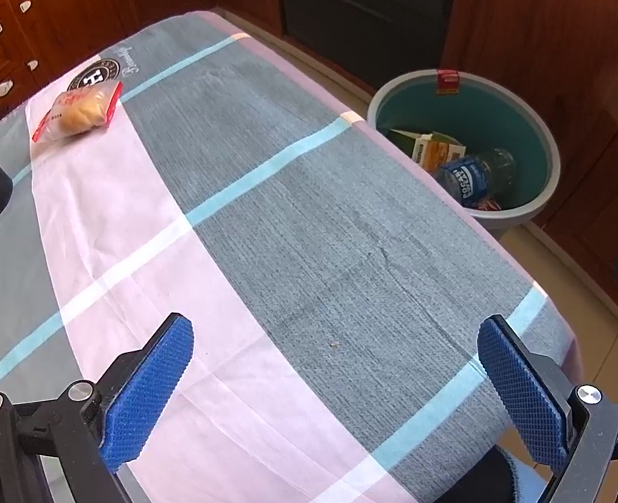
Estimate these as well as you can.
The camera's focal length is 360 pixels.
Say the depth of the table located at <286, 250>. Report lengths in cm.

24.3 cm

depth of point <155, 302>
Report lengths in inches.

9.1 in

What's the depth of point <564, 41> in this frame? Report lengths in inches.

14.7 in

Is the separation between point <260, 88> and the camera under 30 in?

Yes

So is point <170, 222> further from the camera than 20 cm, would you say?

Yes

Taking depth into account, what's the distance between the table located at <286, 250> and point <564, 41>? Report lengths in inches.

21.0 in

